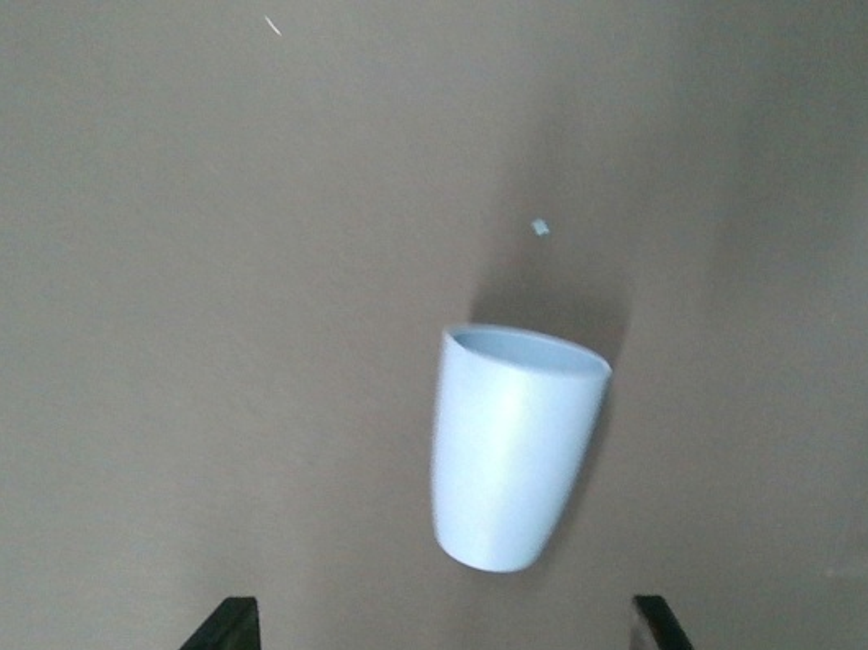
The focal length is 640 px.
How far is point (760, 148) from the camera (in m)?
0.32
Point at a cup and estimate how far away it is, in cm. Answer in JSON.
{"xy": [519, 392], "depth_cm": 26.2}
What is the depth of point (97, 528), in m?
0.35
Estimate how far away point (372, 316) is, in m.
0.33
